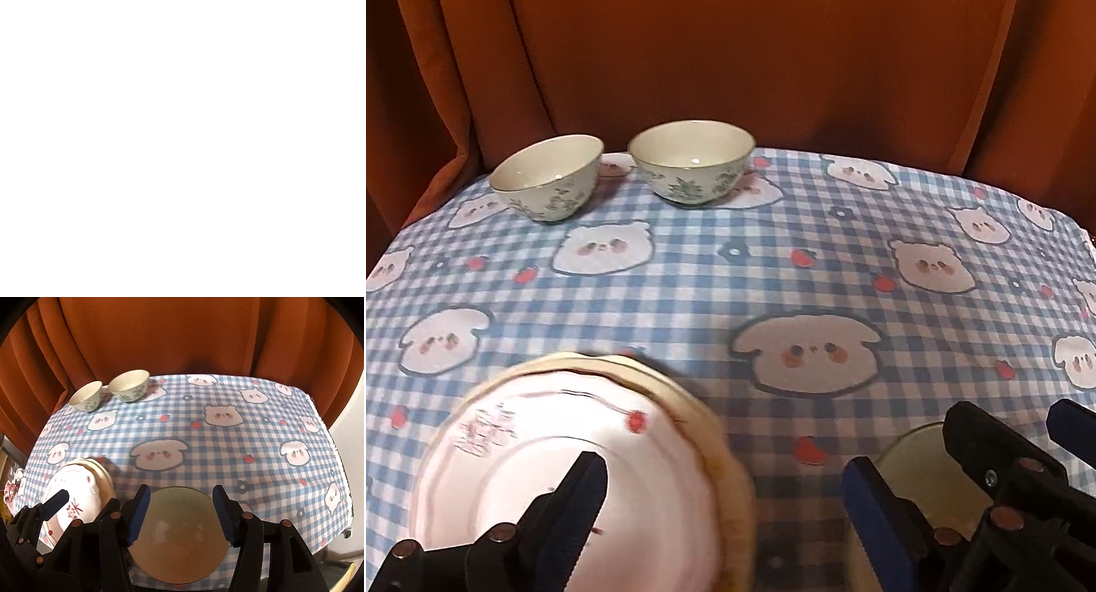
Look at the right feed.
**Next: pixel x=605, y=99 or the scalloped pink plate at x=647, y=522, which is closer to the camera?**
the scalloped pink plate at x=647, y=522

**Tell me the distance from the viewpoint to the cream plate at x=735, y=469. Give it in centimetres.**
about 17.7 cm

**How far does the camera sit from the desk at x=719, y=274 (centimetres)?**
about 33.0 cm

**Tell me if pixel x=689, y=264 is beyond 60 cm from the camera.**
no

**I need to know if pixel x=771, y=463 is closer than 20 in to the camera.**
yes

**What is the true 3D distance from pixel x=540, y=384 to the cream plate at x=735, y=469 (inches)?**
about 4.8 in

